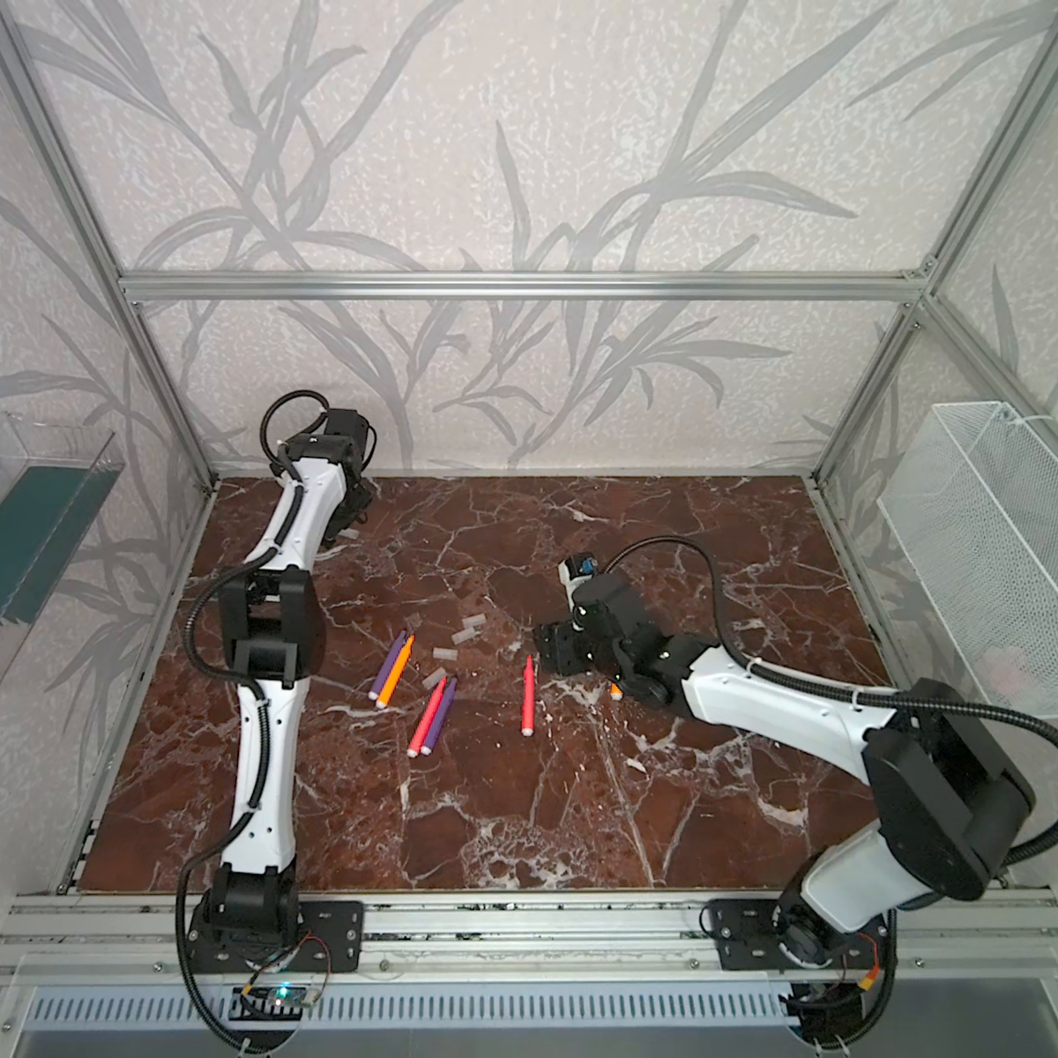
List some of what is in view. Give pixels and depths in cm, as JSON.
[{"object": "pink object in basket", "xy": [1007, 681], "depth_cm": 73.8}, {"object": "aluminium base rail", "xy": [46, 936], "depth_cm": 76.6}, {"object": "white wire mesh basket", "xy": [1057, 600], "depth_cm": 62.5}, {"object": "aluminium frame crossbar", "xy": [888, 288], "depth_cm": 96.9}]
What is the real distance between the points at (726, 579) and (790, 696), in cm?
56.9
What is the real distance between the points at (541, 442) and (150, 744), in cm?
80.6
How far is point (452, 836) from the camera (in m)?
0.828
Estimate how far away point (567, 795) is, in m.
0.862
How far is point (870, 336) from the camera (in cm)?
106.2
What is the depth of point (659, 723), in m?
0.924
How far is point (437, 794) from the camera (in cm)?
86.2
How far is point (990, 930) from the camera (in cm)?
76.8
